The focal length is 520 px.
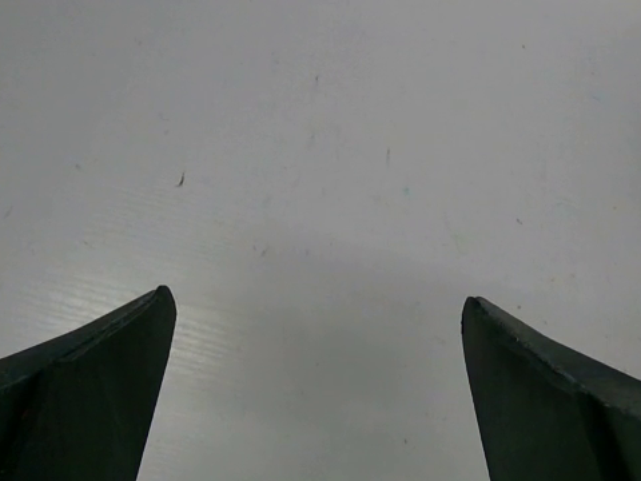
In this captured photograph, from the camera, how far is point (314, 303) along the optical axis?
37.5 centimetres

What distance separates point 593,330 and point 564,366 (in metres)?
0.380

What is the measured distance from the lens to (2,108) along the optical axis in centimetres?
37.1

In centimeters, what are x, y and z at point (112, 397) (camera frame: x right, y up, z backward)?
(-4.4, -3.3, -11.1)

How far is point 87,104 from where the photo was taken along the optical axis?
386 millimetres

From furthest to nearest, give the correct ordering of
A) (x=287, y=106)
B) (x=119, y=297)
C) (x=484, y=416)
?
(x=287, y=106) > (x=119, y=297) > (x=484, y=416)

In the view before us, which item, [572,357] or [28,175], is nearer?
[572,357]

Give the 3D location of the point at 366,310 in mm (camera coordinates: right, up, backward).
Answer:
(34, -51, -383)

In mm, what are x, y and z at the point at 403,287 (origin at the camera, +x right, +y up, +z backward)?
(63, -36, -395)

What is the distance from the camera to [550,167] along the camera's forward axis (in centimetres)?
46.7

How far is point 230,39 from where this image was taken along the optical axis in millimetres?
434

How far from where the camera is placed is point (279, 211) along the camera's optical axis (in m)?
0.393

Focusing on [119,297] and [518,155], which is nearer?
[119,297]

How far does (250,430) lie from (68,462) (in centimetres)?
25.7

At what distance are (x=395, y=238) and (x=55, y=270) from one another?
241 mm

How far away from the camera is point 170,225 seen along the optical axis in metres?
0.371

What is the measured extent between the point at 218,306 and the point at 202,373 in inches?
1.79

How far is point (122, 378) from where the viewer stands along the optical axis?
0.115 metres

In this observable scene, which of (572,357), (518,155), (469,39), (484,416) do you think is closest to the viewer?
(572,357)

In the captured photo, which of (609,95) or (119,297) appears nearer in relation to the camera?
(119,297)

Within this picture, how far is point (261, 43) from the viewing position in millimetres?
439

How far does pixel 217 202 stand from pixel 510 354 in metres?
0.304

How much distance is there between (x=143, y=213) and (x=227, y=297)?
0.084 meters
